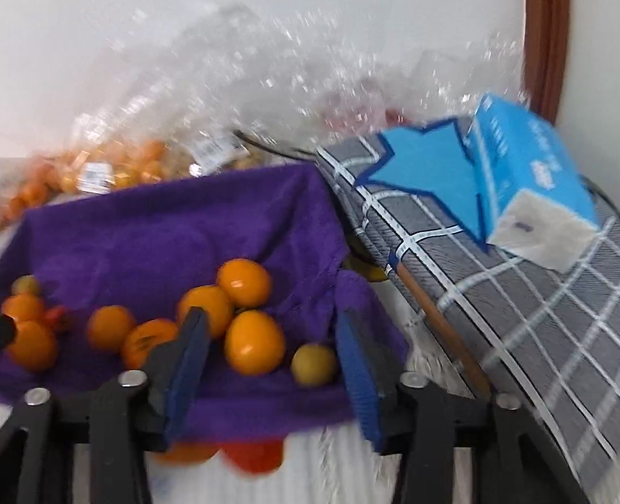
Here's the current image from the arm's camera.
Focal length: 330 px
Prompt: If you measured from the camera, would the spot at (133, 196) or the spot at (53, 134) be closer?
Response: The spot at (133, 196).

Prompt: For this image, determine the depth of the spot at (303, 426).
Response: Around 15.5 cm.

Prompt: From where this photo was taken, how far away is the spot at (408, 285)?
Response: Around 20.6 cm.

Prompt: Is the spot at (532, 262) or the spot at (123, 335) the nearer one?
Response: The spot at (123, 335).

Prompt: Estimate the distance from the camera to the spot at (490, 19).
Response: Around 33.9 cm.

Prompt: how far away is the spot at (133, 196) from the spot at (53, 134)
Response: Around 26.5 cm.

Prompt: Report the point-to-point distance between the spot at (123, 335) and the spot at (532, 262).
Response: Around 29.2 cm.

